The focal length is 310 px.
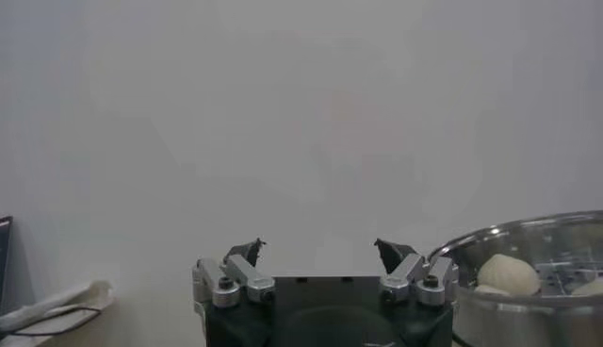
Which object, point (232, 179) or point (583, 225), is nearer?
point (583, 225)

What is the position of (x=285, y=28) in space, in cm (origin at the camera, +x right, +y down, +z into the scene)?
(-4.2, -33.3, 69.6)

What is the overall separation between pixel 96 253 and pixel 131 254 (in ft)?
0.276

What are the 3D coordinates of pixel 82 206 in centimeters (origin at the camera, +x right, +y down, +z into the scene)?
(-51.8, 6.9, 71.4)

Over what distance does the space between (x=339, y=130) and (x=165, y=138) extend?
39.8 cm

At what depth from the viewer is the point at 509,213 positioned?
26.52 inches

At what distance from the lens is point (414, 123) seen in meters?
0.686

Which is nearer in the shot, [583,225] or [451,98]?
[583,225]

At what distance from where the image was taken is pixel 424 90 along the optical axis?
68.8 centimetres

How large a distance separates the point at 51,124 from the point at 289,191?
57.9 centimetres

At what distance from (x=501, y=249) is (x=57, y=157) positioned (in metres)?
0.933

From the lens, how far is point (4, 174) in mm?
722

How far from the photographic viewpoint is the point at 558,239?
46.2 centimetres

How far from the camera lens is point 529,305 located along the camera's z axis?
0.905ft

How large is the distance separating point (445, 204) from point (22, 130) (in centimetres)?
98.7

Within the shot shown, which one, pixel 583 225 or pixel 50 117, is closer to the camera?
pixel 583 225

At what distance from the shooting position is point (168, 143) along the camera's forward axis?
70.6cm

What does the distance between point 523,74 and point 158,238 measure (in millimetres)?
905

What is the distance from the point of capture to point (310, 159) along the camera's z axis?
69.4cm

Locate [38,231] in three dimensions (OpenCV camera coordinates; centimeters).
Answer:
(-62.5, 12.9, 71.8)

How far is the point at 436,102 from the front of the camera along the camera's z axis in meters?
0.687
